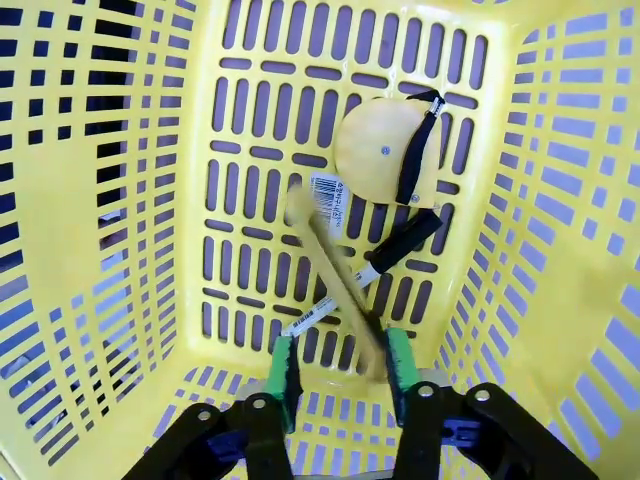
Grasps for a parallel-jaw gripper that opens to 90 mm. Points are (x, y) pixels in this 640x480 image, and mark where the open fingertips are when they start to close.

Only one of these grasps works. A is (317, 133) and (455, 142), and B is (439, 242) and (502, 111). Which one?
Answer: A

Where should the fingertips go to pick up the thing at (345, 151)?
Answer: [[318, 125], [455, 156]]

